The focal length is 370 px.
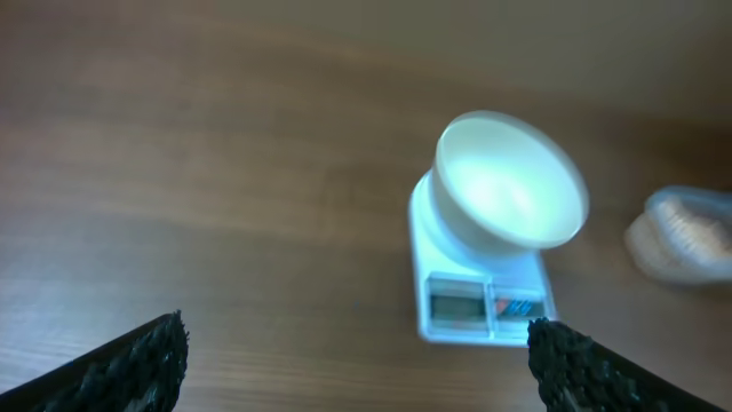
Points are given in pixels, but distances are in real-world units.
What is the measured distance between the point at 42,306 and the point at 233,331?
0.502 feet

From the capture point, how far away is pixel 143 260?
34.2cm

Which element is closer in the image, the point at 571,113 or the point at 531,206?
the point at 531,206

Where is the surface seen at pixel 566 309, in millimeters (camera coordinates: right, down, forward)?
(234, 120, 431)

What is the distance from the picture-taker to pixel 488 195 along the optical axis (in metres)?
0.45

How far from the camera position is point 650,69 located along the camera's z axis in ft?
2.21

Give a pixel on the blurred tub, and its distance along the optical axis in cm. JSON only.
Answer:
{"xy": [686, 234], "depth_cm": 45.3}

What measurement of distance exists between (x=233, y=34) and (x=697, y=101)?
2.916 ft

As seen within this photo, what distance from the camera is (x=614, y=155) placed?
25.32 inches

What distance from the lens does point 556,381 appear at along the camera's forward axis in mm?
89

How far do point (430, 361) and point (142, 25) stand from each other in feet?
1.92

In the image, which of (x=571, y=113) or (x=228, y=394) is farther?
(x=571, y=113)

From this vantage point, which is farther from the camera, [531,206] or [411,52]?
[411,52]

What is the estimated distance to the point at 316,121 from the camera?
502 mm

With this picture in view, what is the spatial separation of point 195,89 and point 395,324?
386 mm

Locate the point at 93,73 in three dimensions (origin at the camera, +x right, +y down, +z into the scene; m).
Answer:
(-0.337, -0.164, 0.452)

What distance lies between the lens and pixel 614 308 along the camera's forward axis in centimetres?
45.0

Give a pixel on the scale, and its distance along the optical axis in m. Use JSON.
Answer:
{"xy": [480, 309], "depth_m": 0.381}

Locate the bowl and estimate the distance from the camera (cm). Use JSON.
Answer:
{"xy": [510, 188], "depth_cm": 45.2}

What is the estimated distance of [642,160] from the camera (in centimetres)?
65.6
